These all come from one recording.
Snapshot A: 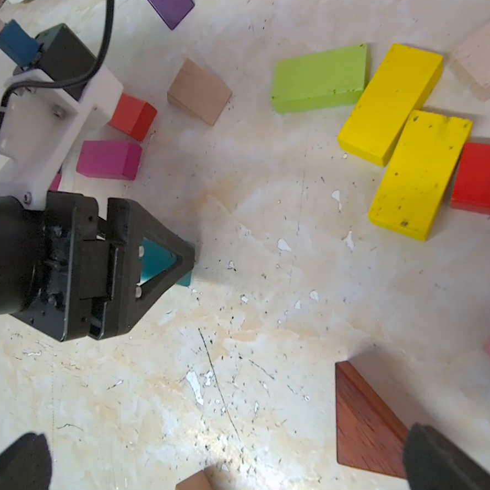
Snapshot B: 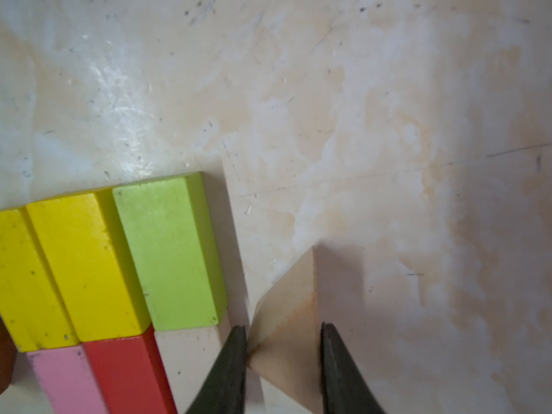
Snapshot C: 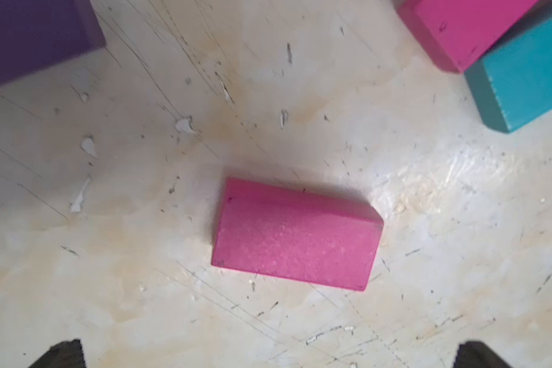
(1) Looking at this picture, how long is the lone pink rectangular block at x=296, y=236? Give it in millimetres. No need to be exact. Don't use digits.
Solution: sixty-two millimetres
